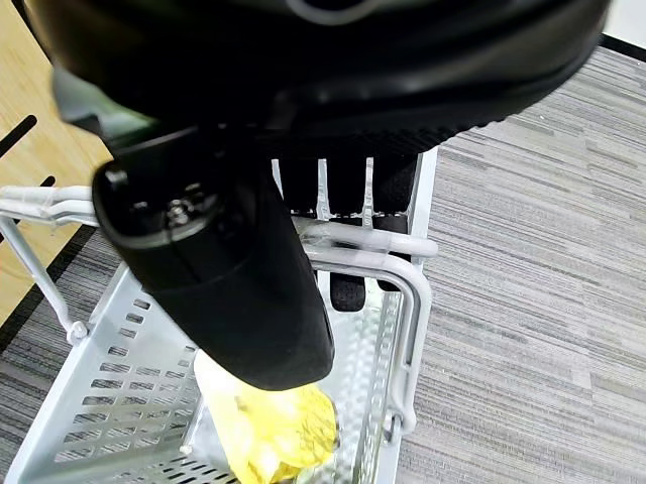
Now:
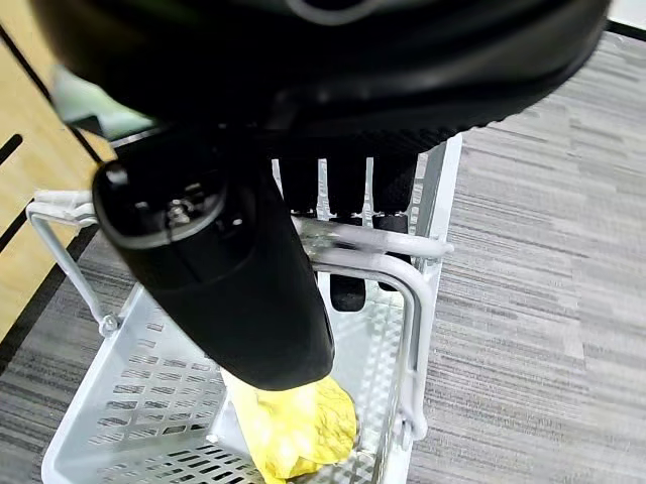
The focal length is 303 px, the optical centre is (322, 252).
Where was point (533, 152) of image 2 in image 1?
[549, 173]
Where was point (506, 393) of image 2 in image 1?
[512, 420]
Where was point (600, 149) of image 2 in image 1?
[615, 175]
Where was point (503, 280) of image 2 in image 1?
[514, 302]
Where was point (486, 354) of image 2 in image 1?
[494, 377]
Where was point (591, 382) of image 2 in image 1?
[597, 413]
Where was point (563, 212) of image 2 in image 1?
[577, 236]
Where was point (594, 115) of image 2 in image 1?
[611, 140]
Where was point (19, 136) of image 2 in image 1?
[33, 117]
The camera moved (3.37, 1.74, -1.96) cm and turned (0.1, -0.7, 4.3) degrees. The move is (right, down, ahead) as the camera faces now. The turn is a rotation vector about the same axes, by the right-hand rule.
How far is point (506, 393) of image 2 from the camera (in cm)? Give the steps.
Same point in image 1: (512, 420)
Lens distortion: small
Without the rotation = (512, 420) rotated by (-0.1, 0.7, -4.3) degrees = (530, 407)
Parallax in x = 530 - 506 = 24 px
Pixels from centre = 530 - 322 = 208 px
Depth = (focal length × move right - pixels from centre × move ahead) / parallax = (303 × 3.37 - 208 × (-1.96)) / 24 = (1021.11 - (-407.68)) / 24 = 1428.79 / 24 = 59.5 cm
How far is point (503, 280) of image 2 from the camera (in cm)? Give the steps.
Same point in image 1: (514, 302)
Lens distortion: small
Without the rotation = (514, 302) rotated by (-0.1, 0.7, -4.3) degrees = (523, 288)
Parallax in x = 523 - 503 = 20 px
Pixels from centre = 523 - 322 = 201 px
Depth = (focal length × move right - pixels from centre × move ahead) / parallax = (303 × 3.37 - 201 × (-1.96)) / 20 = (1021.11 - (-393.96)) / 20 = 1415.07 / 20 = 70.8 cm
